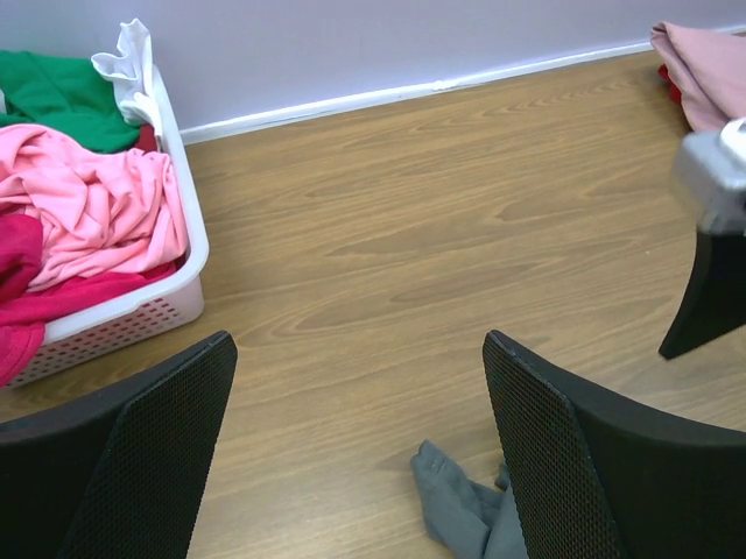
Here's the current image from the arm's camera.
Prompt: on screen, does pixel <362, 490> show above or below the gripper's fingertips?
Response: Below.

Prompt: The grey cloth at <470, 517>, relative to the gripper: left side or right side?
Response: Right.

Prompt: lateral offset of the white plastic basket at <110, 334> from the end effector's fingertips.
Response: Left by 22.2 cm.

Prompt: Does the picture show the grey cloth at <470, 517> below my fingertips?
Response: Yes.

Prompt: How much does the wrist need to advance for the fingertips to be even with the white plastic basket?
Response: Approx. 13.6 cm.

